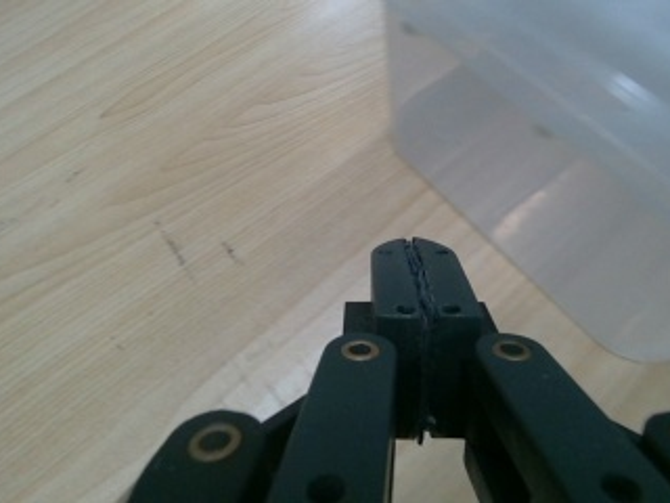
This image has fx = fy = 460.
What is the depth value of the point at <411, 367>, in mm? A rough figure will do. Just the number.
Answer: 81
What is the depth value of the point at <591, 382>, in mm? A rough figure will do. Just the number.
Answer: 181
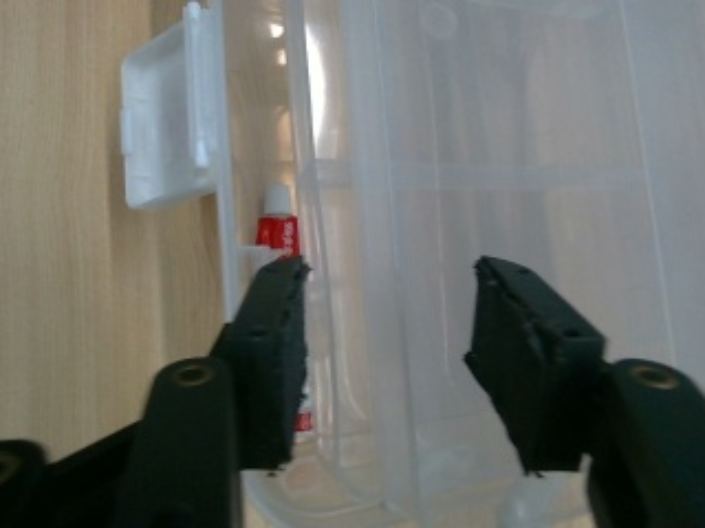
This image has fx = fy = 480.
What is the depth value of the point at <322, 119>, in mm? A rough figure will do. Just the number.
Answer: 263
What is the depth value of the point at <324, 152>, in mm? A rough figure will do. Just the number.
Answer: 264
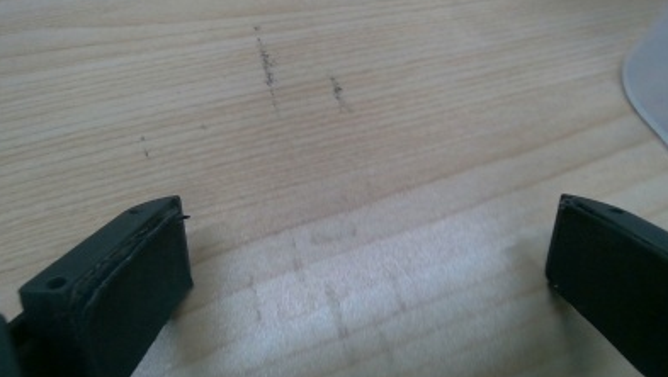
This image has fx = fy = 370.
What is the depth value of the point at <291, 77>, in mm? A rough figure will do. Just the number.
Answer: 129
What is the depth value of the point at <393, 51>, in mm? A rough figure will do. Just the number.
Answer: 134
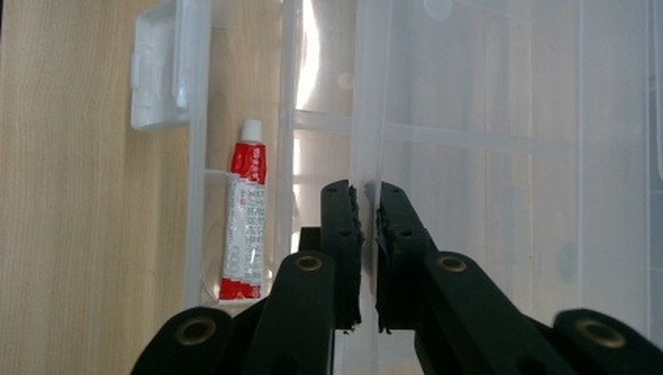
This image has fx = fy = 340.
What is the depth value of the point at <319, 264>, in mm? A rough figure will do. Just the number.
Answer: 73
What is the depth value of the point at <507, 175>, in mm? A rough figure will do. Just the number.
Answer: 213
